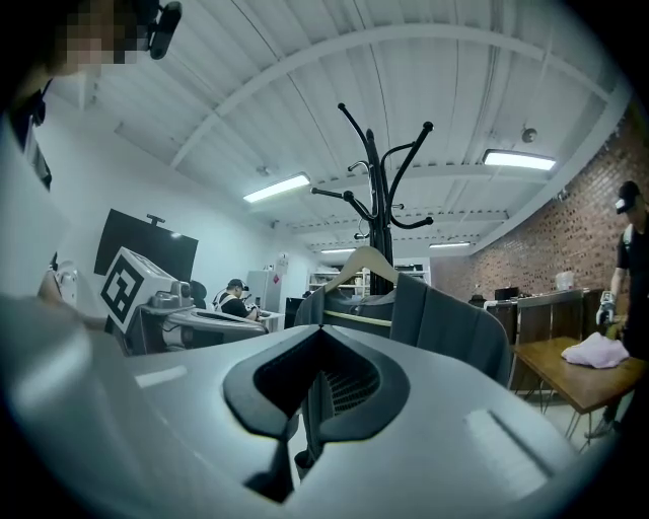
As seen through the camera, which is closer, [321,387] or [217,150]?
[321,387]

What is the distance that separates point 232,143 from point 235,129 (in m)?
0.252

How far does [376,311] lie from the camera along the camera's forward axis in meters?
0.265

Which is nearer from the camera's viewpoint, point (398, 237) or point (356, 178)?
point (356, 178)

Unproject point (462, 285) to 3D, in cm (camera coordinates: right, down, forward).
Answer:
(466.2, 103.7, 404.7)

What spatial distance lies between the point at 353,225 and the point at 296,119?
2593mm

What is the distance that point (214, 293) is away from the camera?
2.422 m

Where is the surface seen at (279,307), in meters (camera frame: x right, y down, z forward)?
(-1.004, 1.203, 3.285)

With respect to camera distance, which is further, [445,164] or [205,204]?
[205,204]

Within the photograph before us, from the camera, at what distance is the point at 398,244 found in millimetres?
4619

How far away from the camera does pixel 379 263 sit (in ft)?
0.916

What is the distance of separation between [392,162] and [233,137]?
6.940ft

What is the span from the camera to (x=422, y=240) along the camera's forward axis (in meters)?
4.313

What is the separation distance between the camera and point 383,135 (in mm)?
1427

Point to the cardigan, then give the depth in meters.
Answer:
(451, 324), 0.146 meters

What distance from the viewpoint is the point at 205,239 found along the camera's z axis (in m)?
2.316

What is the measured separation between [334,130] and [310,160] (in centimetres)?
57.5

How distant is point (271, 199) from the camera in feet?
9.036
